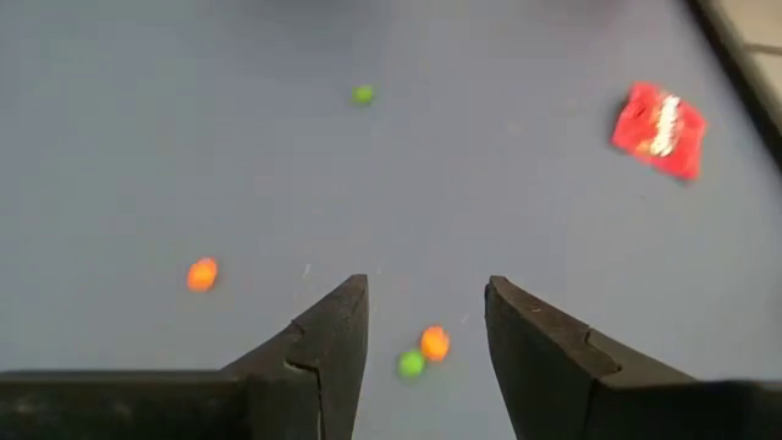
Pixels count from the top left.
With pixel x growing to the right, is the x of the red candy packet located at (661,126) minus the x of the orange candy located at (435,341) positive or negative?

positive

If x runs from the photo's left edge rightward, is the orange candy located at (435,341)'s x minus the red candy packet located at (661,126)'s x negative?

yes

If the lens is focused on the red candy packet located at (661,126), should I tell the photographer to turn the focus nearer or farther to sharpen the orange candy located at (435,341)?

nearer

If the lens is focused on the orange candy located at (435,341), should I tell the photographer to turn the focus nearer or farther to sharpen the red candy packet located at (661,126)?

farther

